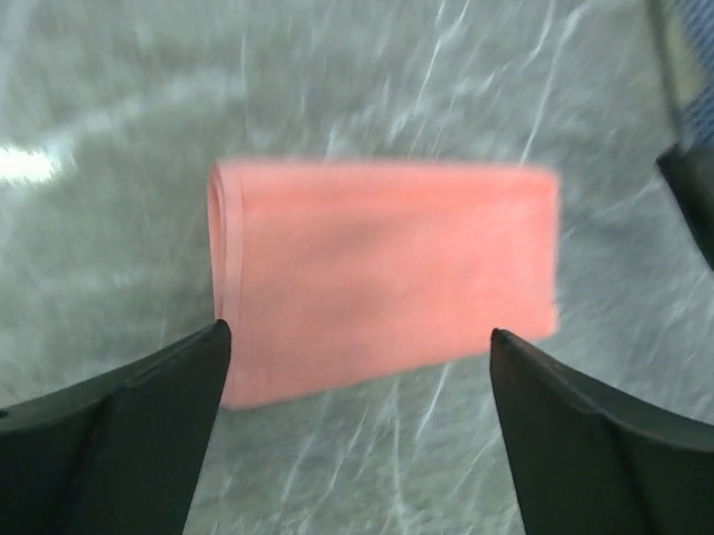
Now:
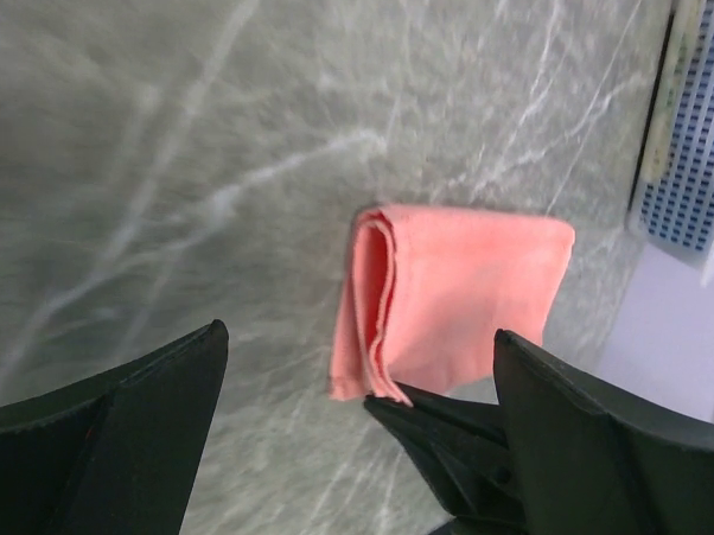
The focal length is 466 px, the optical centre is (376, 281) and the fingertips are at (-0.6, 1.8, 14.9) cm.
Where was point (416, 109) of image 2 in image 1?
[273, 48]
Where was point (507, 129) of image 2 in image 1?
[417, 60]
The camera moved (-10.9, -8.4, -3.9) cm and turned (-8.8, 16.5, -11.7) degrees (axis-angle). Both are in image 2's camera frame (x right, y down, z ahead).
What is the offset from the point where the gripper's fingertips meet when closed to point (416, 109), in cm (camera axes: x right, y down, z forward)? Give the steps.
In image 1: (273, 48)
Lens distortion: small
With the camera's turn undone = (273, 48) rotated by (8.8, -16.5, 11.7) degrees = (170, -117)
Parallax in x = 170 - 416 = -246 px
Pixels from centre = 170 - 376 = -206 px
Depth = (focal length * move right - pixels from centre * move ahead) / parallax = (466 * (-10.9) - (-206) * (-3.9)) / (-246) = (-5079.4 - 803.4) / (-246) = -5882.8 / (-246) = 23.9 cm
Right of the camera = (x - centre x) * depth / focal length = (416 - 376) * 23.9 / 466 = 2.1 cm
Down from the camera = (y - centre y) * depth / focal length = (109 - 281) * 23.9 / 466 = -8.8 cm
From the fingertips = (right, down, depth) - fingertips = (2.1, -8.8, 23.9) - (-0.6, 1.8, 14.9) = (2.7, -10.6, 9.0) cm
Would closing now pinch that exact spot? no
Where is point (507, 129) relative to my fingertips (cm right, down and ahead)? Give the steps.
In image 1: (417, 60)
Lens distortion: small
With the camera's turn undone = (417, 60) rotated by (8.8, -16.5, 11.7) degrees = (336, -35)
Parallax in x = 336 - 507 = -171 px
Pixels from centre = 336 - 376 = -40 px
Depth = (focal length * move right - pixels from centre * move ahead) / parallax = (466 * (-10.9) - (-40) * (-3.9)) / (-171) = (-5079.4 - 156) / (-171) = -5235.4 / (-171) = 30.6 cm
Right of the camera = (x - centre x) * depth / focal length = (507 - 376) * 30.6 / 466 = 8.6 cm
Down from the camera = (y - centre y) * depth / focal length = (129 - 281) * 30.6 / 466 = -10.0 cm
From the fingertips = (right, down, depth) - fingertips = (8.6, -10.0, 30.6) - (-0.6, 1.8, 14.9) = (9.2, -11.8, 15.7) cm
Would closing now pinch that exact spot? no
